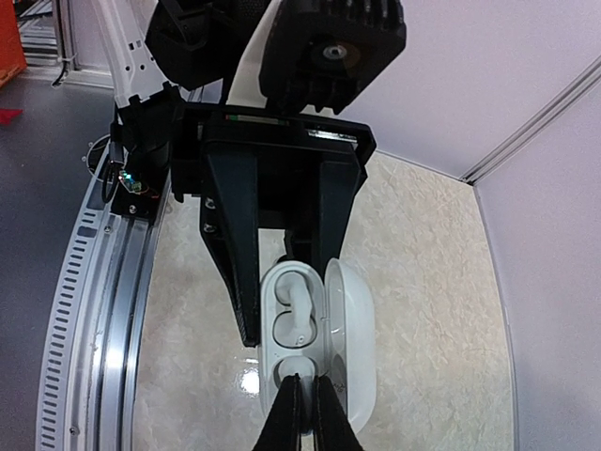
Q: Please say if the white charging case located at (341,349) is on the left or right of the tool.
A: That's right.
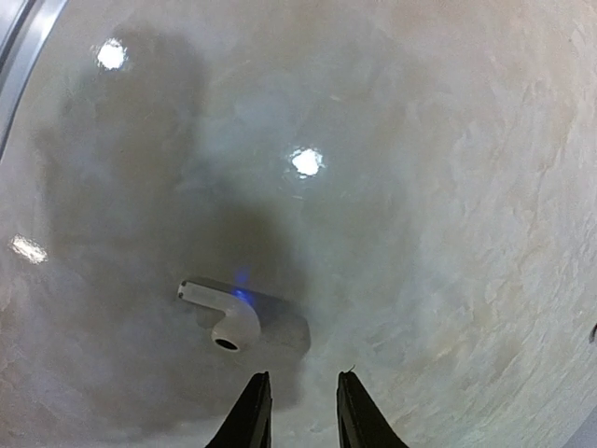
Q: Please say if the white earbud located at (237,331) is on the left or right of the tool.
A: That's left.
